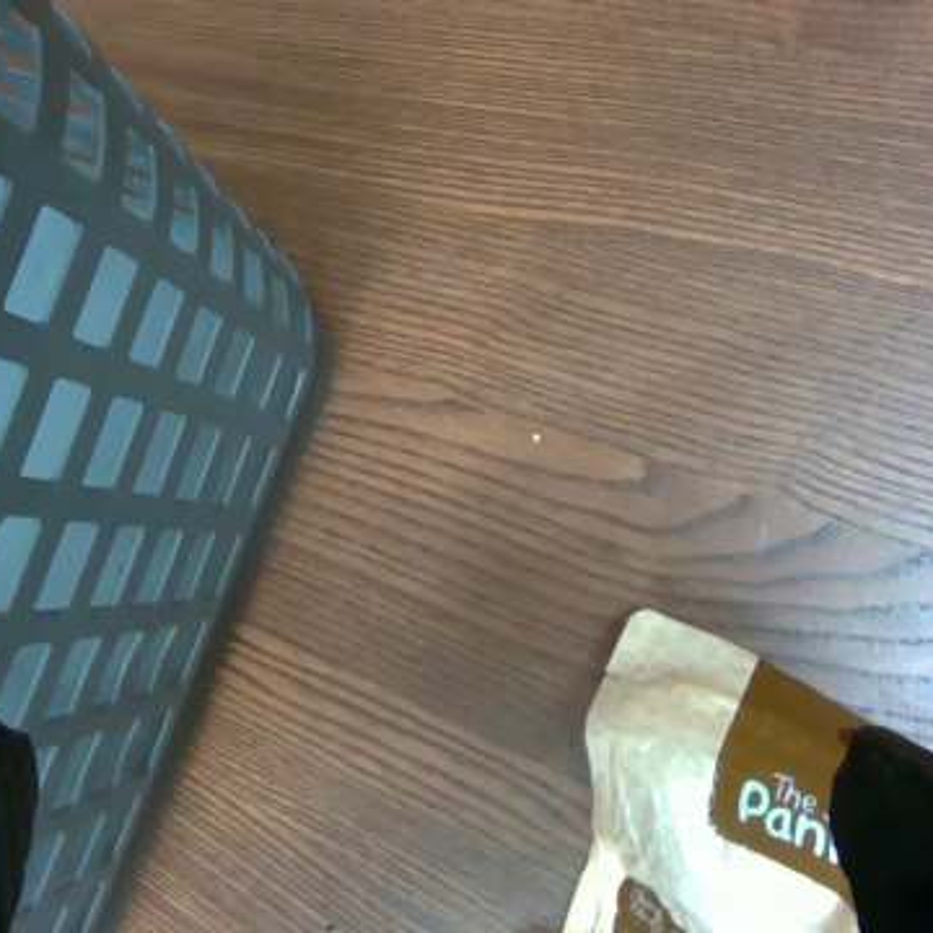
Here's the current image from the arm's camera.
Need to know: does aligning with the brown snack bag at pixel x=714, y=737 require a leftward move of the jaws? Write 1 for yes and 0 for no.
0
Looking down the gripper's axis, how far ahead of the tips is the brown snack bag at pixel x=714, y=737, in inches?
Approximately 5.0 inches.
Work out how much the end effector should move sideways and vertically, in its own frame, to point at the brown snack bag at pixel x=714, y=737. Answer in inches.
Right 3.6 inches, down 4.6 inches.
